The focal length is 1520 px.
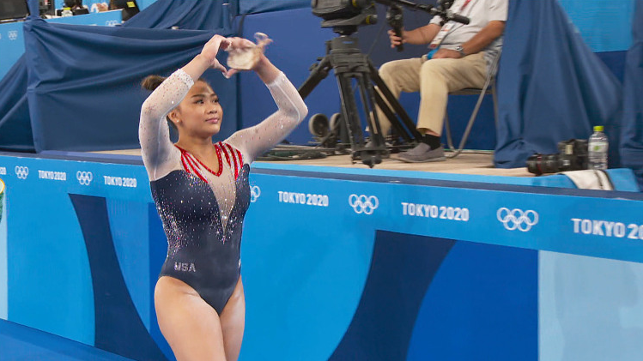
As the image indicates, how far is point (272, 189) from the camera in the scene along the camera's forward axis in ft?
24.9

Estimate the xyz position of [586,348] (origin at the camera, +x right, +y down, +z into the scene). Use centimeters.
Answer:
(94, 60, 542)

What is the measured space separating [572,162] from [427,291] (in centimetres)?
113

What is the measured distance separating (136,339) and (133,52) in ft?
13.3

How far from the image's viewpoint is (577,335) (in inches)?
215

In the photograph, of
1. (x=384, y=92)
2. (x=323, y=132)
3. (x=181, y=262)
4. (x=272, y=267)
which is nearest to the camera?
(x=181, y=262)

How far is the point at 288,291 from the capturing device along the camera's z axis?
296 inches

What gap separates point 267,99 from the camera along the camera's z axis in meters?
14.7

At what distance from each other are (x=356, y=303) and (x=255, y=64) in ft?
6.87

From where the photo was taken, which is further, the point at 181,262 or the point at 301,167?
the point at 301,167

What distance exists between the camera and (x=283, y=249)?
7.57 meters

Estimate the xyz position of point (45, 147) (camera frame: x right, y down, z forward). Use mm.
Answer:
(-2075, -246, 11468)

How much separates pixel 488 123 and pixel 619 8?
1869 millimetres

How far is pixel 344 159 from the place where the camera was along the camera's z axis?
9649 mm

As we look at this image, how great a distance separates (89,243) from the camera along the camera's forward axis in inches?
378

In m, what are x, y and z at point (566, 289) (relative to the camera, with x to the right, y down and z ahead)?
(0.89, 0.40, 5.52)

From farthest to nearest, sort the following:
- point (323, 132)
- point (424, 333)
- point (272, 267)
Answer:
point (323, 132) > point (272, 267) > point (424, 333)

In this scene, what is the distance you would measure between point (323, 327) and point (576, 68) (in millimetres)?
2093

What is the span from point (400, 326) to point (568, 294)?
1296mm

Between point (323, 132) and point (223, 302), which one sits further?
point (323, 132)

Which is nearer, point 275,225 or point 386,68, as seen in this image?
point 275,225

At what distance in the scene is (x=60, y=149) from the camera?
11726 mm

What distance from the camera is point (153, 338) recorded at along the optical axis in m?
8.89
